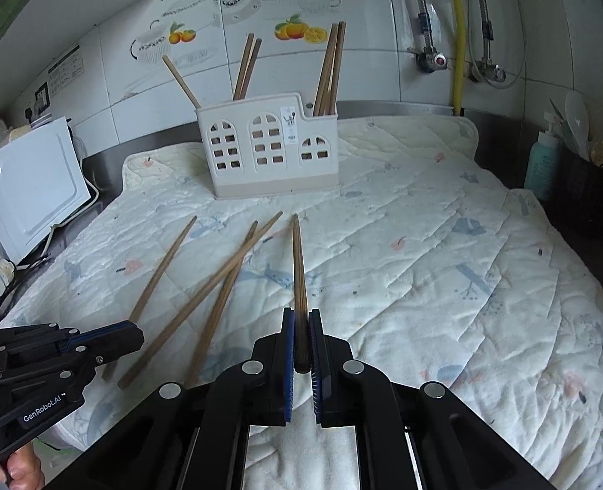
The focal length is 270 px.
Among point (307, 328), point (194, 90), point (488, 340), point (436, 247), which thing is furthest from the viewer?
point (194, 90)

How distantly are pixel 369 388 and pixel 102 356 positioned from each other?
151 mm

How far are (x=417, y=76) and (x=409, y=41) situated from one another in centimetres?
7.6

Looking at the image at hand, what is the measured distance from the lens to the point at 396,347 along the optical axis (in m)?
0.157

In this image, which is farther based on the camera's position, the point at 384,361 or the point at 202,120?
the point at 202,120

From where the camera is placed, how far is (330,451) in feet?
0.347

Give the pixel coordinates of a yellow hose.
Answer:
(460, 31)

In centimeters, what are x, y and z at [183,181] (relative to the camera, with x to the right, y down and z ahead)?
(-24.1, -13.1, 49.2)

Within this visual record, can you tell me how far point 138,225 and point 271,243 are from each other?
23.3 centimetres

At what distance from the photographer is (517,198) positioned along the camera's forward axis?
0.288 metres

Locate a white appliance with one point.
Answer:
[27,190]

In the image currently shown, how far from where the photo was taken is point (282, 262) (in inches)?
9.63

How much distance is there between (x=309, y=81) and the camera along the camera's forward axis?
440 mm

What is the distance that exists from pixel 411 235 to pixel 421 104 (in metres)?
0.343

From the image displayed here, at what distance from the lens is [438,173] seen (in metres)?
0.399

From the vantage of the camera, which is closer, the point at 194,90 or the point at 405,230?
the point at 405,230

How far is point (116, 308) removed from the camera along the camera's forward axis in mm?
208

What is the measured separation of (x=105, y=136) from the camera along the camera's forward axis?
1.663 ft

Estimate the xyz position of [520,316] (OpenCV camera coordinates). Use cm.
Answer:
(17.6, 5.6, 15.2)
